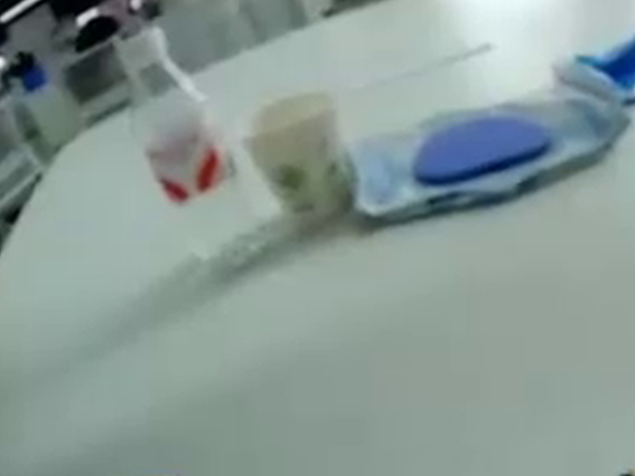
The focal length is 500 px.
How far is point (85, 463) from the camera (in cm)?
24.7
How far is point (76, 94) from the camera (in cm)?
227.0
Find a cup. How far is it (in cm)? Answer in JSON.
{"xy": [294, 141], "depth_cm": 32.2}
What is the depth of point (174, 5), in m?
2.27
